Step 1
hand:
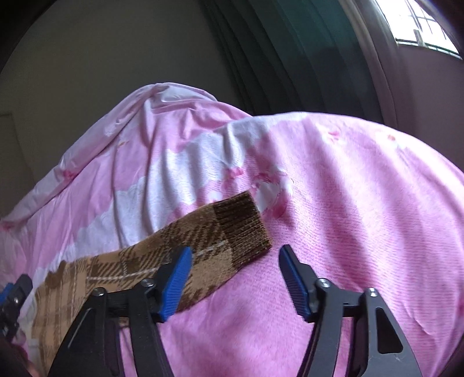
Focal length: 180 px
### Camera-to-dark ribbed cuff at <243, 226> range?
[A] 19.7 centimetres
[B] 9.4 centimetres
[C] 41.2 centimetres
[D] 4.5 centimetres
[A]

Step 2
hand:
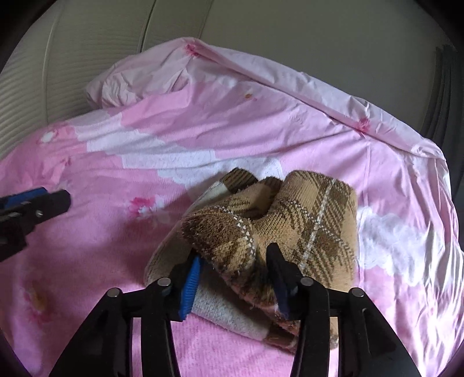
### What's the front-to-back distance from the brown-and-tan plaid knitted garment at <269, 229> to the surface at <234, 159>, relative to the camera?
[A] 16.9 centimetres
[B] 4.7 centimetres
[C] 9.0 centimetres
[A]

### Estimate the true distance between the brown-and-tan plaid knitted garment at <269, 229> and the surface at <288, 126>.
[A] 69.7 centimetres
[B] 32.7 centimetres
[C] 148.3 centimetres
[B]

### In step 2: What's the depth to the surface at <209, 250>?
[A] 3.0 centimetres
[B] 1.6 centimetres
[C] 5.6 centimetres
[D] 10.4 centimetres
[D]

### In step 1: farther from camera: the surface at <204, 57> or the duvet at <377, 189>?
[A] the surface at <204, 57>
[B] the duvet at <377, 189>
[A]

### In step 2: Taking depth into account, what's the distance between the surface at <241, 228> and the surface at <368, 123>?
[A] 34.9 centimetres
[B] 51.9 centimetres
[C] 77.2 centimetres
[B]

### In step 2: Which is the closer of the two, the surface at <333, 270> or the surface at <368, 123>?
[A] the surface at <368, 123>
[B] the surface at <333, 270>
[B]

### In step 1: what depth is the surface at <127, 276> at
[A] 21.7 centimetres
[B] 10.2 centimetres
[A]

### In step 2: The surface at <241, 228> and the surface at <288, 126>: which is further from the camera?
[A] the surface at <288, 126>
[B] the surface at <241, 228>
[A]

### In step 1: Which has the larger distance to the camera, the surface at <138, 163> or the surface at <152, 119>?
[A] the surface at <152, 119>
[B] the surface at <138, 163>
[A]

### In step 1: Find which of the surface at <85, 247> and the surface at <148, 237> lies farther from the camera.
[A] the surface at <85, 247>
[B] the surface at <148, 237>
[A]

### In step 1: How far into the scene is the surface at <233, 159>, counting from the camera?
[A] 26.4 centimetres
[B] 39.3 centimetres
[A]

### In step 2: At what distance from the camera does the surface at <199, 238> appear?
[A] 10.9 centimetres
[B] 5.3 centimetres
[A]

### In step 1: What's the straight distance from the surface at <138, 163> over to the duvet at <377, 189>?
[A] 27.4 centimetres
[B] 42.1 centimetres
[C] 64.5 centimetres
[B]

